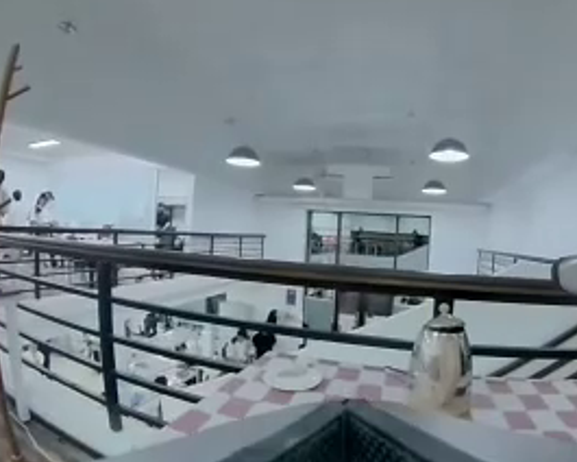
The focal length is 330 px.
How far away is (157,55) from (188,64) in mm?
425

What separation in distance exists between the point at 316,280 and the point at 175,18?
3.764m

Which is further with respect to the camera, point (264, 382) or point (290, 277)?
point (290, 277)

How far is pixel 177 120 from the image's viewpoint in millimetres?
5147

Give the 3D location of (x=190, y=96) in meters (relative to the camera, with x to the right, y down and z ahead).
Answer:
(-1.576, -2.105, 4.975)

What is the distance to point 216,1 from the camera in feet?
10.203

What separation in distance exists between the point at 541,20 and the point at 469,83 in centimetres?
142.6

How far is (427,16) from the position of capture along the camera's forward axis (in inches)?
113.51

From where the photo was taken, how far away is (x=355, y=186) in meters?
6.909

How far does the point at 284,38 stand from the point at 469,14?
209.6cm

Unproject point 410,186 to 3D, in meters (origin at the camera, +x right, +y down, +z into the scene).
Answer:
(2.673, -1.003, 6.866)

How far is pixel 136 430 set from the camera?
4.726ft

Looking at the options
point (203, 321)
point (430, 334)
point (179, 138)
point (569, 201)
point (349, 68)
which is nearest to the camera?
point (430, 334)

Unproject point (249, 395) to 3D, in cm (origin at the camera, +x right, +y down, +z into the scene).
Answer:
(-10.0, 38.9, 73.4)

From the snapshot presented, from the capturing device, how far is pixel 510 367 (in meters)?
2.001

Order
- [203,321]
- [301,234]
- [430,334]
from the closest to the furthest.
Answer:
1. [430,334]
2. [203,321]
3. [301,234]

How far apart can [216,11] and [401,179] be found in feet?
16.557

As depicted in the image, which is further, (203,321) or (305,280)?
(203,321)

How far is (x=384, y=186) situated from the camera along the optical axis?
7023mm

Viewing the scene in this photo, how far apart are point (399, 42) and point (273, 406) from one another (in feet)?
13.006

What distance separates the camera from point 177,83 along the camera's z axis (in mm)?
4694

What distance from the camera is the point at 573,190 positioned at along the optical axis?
2.869 metres

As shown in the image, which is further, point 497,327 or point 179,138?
point 179,138
